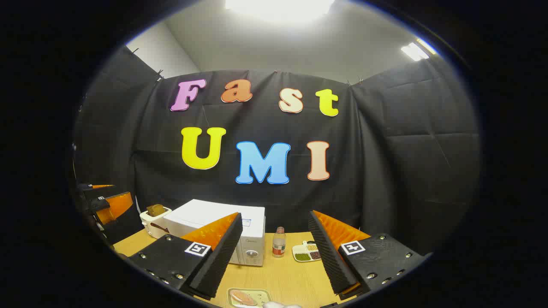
nearer item, the point at column 170, row 201 vs the point at column 322, row 72: The point at column 170, row 201
which nearer the point at column 243, row 258 or the point at column 176, row 160: The point at column 243, row 258
lens-to-point at column 221, row 248 distance: 7 centimeters
measured depth of the point at column 236, row 137: 86 centimeters
measured depth of the point at column 191, row 88: 82 centimeters
